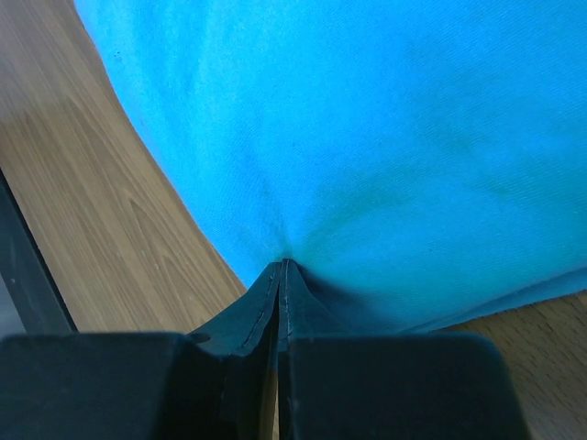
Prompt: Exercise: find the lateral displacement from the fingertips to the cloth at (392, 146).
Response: right by 0.032 m

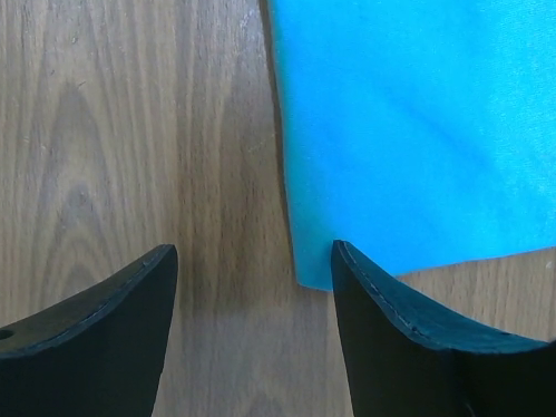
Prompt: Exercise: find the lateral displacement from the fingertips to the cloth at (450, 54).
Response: right by 0.071 m

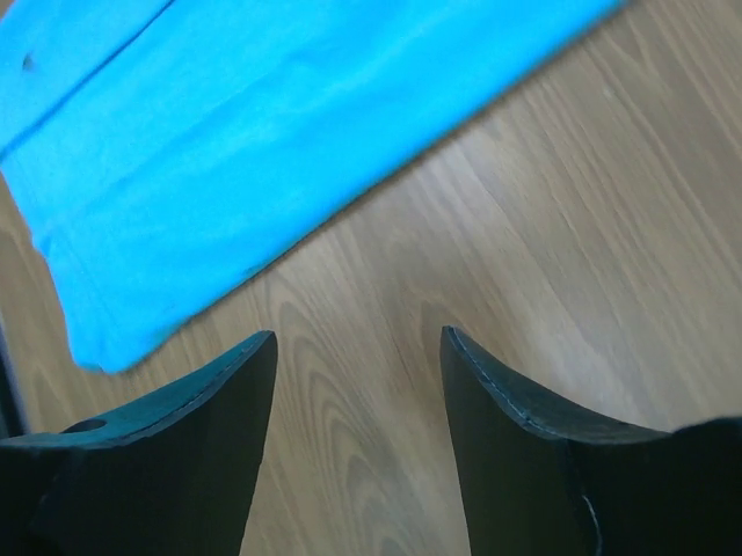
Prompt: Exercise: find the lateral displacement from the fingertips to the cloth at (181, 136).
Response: left by 0.106 m

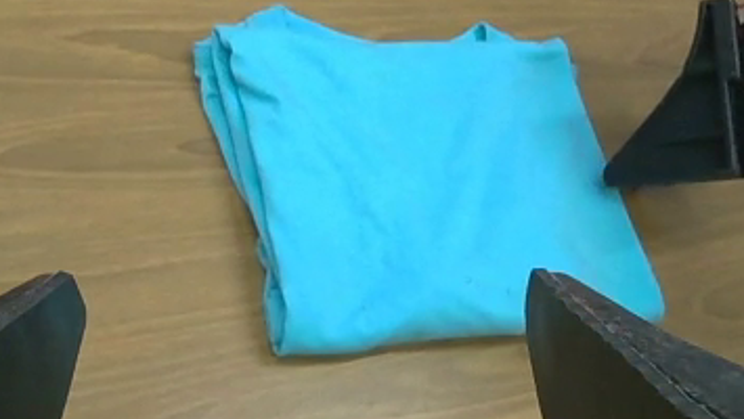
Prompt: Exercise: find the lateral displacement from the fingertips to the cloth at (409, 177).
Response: right by 0.050 m

